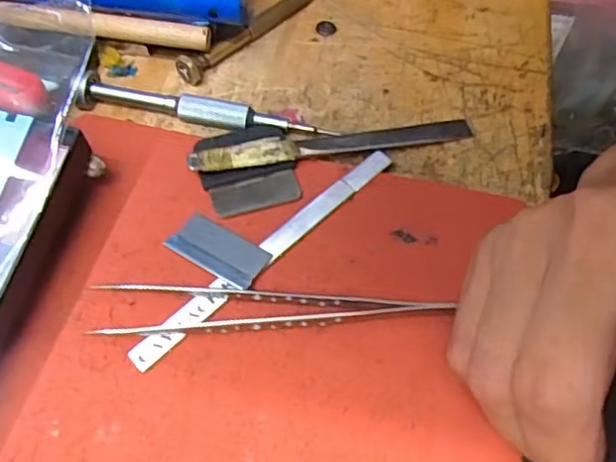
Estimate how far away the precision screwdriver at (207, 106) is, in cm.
26.4
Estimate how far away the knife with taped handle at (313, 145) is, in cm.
25.6
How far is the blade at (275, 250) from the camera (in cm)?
23.2
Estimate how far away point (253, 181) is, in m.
0.242
